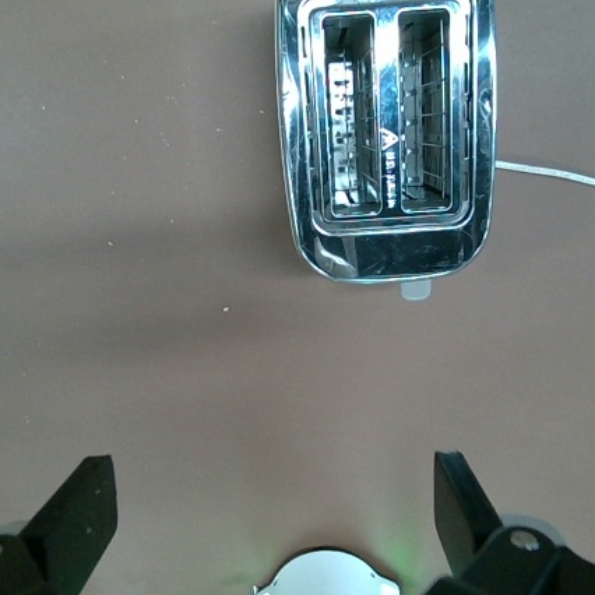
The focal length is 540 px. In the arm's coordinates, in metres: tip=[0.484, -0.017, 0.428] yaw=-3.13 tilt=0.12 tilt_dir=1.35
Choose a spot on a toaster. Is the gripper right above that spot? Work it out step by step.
Toaster: pixel (386, 112)
Where the gripper would land: (307, 227)
Offset right in the picture ≈ 0.061 m
Offset up in the picture ≈ 0.111 m
Picture right, in the arm's axes = (cos(yaw), sin(yaw)) = (cos(-3.13), sin(-3.13)) = (-1.000, -0.012)
Picture up, in the arm's axes = (-sin(yaw), cos(yaw)) = (0.012, -1.000)
Move = offset right × picture right + offset up × picture up = 0.061 × (-1.000, -0.012) + 0.111 × (0.012, -1.000) = (-0.060, -0.112) m
Target = tip + move = (0.484, -0.017) + (-0.060, -0.112) = (0.424, -0.129) m
Distance to move = √((-0.060)² + (-0.112)²) = 0.127 m
Lined up (within 0.02 m)? 0.127 ≥ 0.02, so no
